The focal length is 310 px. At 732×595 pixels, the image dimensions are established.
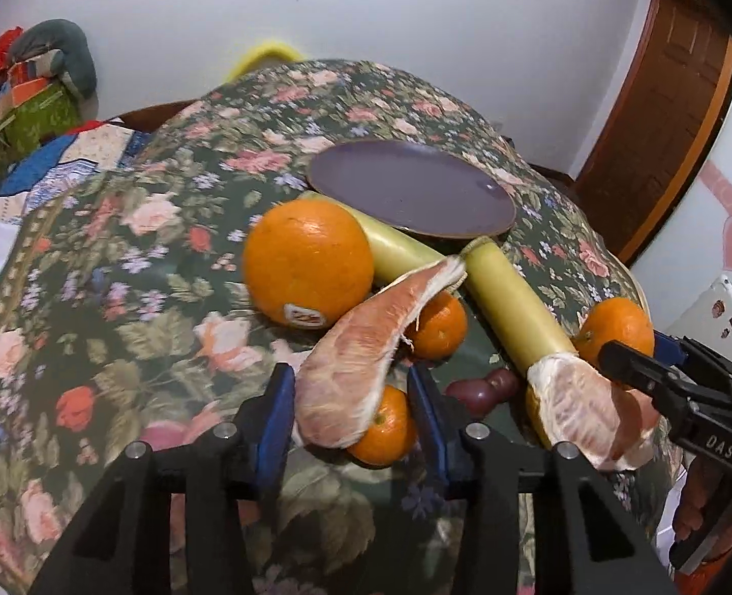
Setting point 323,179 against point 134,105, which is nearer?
point 323,179

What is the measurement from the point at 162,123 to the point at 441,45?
126.9 centimetres

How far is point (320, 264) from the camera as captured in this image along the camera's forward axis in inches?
5.43

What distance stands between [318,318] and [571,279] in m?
0.234

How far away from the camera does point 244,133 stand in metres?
0.292

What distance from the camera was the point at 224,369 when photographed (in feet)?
0.442

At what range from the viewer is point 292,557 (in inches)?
3.35

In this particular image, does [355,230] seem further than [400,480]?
Yes

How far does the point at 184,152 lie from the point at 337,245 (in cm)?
20.7

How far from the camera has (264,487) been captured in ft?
0.211

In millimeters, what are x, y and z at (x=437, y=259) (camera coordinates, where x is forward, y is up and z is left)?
(182, 23, -43)

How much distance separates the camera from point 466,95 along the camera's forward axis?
4.460 feet

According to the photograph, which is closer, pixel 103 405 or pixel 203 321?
pixel 103 405

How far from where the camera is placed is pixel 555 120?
5.007ft

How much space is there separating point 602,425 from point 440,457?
124 millimetres

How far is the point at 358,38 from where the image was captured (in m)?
1.031

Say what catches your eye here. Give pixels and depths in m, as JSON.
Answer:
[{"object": "pomelo segment", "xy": [367, 356], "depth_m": 0.109}, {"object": "mandarin", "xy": [385, 427], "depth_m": 0.109}]

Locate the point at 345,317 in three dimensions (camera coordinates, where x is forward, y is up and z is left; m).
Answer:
(0.133, -0.008, 0.008)
